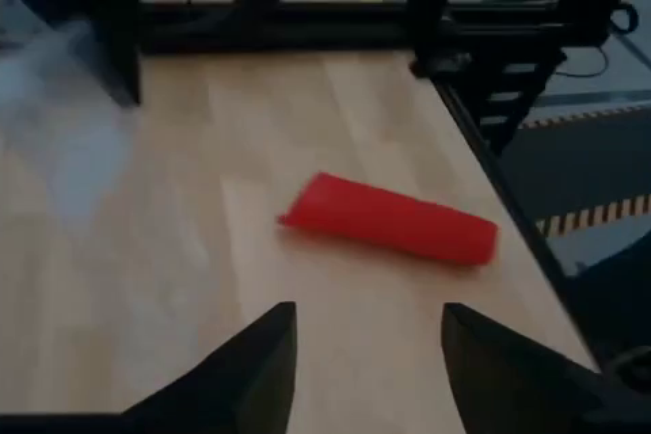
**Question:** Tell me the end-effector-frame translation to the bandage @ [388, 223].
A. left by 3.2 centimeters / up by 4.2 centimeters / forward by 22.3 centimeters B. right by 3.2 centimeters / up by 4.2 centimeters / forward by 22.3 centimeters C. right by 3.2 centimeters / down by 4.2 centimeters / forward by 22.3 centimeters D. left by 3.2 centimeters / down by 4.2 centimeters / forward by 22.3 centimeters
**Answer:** C

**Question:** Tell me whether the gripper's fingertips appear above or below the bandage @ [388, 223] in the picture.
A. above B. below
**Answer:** B

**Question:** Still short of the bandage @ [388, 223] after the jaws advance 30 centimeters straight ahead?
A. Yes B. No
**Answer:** B

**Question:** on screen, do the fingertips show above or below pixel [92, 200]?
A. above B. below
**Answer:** B

